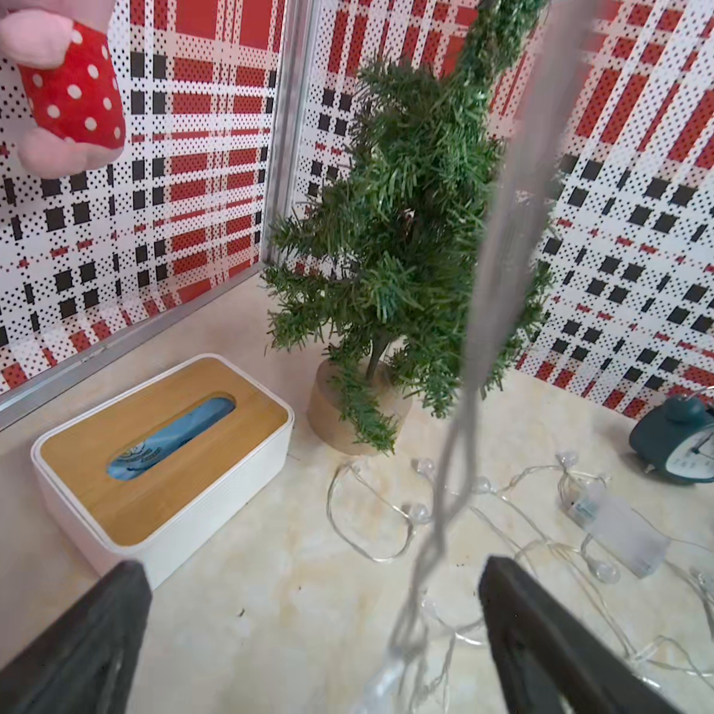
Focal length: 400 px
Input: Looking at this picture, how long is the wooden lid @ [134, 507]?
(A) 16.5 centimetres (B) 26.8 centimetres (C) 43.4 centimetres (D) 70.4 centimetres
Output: (A) 16.5 centimetres
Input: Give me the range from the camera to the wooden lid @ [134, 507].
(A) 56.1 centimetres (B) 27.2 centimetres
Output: (B) 27.2 centimetres
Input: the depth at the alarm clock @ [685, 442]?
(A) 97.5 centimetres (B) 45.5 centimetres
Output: (B) 45.5 centimetres
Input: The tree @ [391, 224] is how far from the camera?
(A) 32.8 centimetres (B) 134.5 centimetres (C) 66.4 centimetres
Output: (A) 32.8 centimetres
